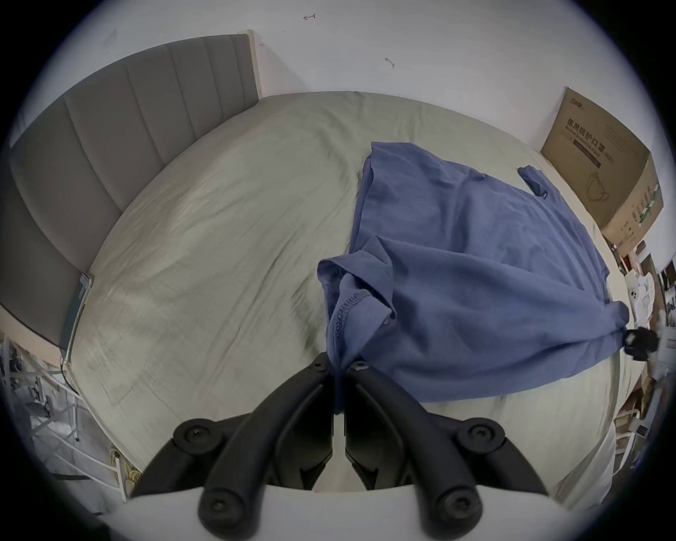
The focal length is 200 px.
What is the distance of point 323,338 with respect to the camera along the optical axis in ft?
0.466

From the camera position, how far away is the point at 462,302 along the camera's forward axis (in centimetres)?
15.2

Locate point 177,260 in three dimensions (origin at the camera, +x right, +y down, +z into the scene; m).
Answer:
(-0.180, -0.012, 0.178)

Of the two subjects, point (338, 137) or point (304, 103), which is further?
point (304, 103)

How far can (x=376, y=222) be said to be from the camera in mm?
194

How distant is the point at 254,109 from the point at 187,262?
67.5 centimetres

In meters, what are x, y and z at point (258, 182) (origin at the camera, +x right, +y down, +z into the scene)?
(-0.109, -0.123, 0.244)

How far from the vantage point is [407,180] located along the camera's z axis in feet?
0.751

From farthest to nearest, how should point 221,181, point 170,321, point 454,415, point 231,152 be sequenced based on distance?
point 231,152 > point 221,181 > point 170,321 > point 454,415

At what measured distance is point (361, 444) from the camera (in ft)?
0.232

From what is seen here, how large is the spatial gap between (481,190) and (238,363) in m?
0.355

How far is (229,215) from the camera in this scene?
212 millimetres

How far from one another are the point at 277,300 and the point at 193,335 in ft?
0.275

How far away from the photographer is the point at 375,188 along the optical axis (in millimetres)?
216

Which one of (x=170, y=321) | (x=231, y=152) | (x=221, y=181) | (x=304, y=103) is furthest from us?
(x=304, y=103)

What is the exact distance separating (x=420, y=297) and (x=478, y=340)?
0.201ft

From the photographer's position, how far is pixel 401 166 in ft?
0.791

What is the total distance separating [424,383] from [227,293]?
0.577 feet

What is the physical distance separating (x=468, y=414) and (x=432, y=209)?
20.7 cm

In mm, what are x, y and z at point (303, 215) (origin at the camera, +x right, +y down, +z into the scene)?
(-38, -61, 208)

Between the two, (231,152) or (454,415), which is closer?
(454,415)

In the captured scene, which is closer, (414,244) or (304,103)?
(414,244)

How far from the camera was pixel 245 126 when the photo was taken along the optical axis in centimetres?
39.8
